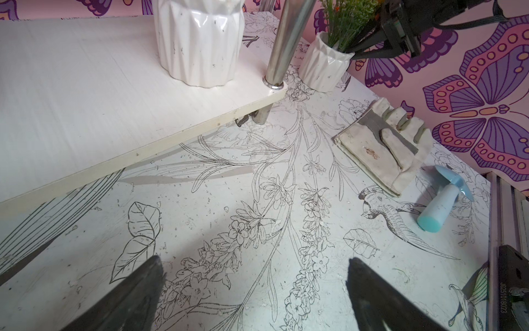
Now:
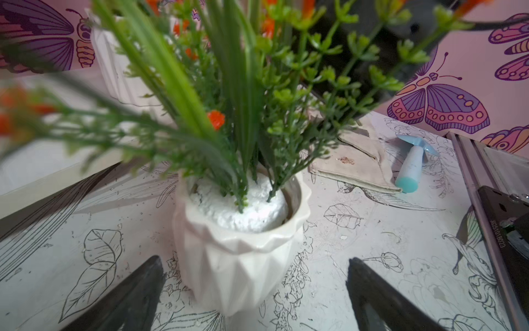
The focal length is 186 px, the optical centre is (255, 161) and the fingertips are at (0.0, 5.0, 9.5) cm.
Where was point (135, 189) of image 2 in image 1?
[173, 168]
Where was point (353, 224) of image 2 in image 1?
[368, 253]
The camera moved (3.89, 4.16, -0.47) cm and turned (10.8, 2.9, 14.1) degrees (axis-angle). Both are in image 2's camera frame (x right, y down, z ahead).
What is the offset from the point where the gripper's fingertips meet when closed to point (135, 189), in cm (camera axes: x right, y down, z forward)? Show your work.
Same point in image 1: (173, 168)
Lens distortion: small
Corrected for the turn = (173, 168) rotated by (-10.8, -2.9, -14.1) degrees = (167, 227)
Disparity in y = 227 - 189 = 38 px
Pixels from centre = 227 - 161 = 66 px
Depth = (focal length · move down - pixels from centre · move ahead) / disparity = (186 · 4.16 - 66 · (-0.47)) / 38 = (773.76 - (-31.02)) / 38 = 804.78 / 38 = 21.2 cm
Right of the camera ≈ -13.7 cm
Down from the camera ≈ 3.0 cm
Offset = (right, down, depth) - fingertips = (-13.7, 3.0, 21.2) - (0.0, 5.0, 9.5) = (-13.7, -2.0, 11.7) cm
Between the fingers? no
